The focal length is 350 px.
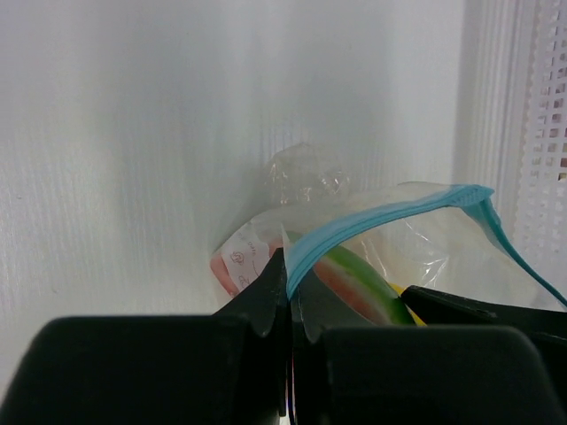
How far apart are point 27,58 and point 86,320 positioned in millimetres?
180

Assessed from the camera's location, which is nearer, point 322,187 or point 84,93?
point 84,93

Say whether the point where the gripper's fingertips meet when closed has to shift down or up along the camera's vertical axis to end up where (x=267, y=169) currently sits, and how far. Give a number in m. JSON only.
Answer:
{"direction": "up", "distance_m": 0.046}

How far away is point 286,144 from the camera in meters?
0.212

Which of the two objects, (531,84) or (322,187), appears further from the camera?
(531,84)

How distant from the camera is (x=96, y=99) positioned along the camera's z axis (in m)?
0.171

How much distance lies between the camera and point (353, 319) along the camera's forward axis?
81 millimetres

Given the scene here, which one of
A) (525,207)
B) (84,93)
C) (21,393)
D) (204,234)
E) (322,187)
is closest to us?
(21,393)

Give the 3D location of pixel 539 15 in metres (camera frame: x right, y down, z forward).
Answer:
(0.196, -0.154, 0.268)

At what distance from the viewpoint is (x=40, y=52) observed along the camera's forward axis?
0.525 ft

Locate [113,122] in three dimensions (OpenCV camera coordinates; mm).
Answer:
(-89, -46, 176)

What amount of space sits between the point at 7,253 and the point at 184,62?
131mm

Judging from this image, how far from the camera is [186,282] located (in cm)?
20.4

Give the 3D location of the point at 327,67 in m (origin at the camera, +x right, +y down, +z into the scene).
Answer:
(0.024, -0.090, 0.213)

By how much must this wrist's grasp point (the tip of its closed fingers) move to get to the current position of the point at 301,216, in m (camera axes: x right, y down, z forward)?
(0.008, -0.017, 0.070)

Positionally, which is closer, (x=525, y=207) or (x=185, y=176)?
(x=185, y=176)

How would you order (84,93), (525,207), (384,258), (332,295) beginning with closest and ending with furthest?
1. (332,295)
2. (84,93)
3. (384,258)
4. (525,207)

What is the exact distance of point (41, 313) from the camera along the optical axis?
179 millimetres

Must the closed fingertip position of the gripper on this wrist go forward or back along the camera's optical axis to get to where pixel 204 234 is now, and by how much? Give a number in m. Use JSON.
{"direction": "forward", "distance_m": 0.054}

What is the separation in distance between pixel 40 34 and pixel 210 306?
6.49 inches

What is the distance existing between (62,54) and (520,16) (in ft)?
1.030

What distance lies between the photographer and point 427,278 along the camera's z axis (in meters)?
0.287

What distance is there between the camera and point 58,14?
160mm

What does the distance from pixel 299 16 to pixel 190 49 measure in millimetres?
67

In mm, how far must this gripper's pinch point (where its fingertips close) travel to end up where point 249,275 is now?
60

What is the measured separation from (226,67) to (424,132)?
0.483ft

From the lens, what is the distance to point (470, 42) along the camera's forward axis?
0.251 m
